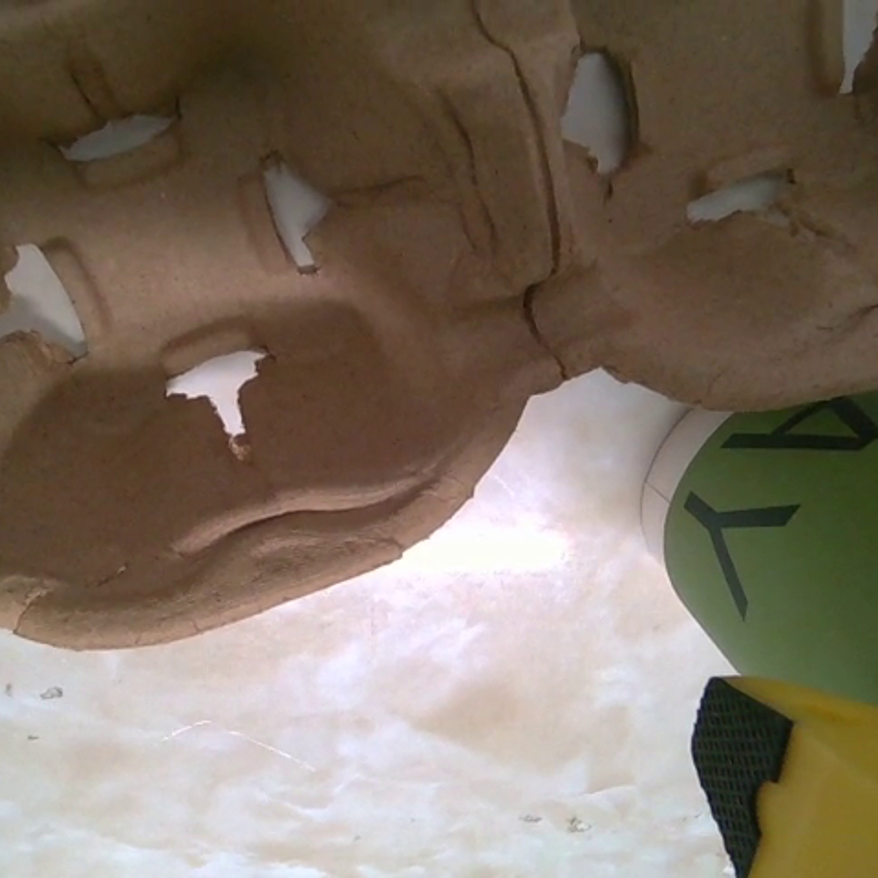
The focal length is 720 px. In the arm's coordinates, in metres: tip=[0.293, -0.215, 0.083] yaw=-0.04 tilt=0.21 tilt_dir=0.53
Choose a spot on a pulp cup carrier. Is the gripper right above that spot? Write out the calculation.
Pulp cup carrier: at (222, 275)
Spot straight below the gripper: (318, 614)
Offset right in the image: about -0.012 m
Offset up in the image: about 0.048 m
Image right, in the arm's axes = (cos(yaw), sin(yaw)) = (cos(-0.04), sin(-0.04)) = (0.999, -0.040)
Image up, in the arm's axes = (-sin(yaw), cos(yaw)) = (0.040, 0.999)
Move = offset right * image right + offset up * image up = -0.012 * (0.999, -0.040) + 0.048 * (0.040, 0.999) = (-0.010, 0.048) m
Goal = tip + move = (0.293, -0.215) + (-0.010, 0.048) = (0.283, -0.167) m
Length of the move = sqrt((-0.010)^2 + 0.048^2) = 0.049 m
Lined up (within 0.02 m)? 0.049 >= 0.02, so no
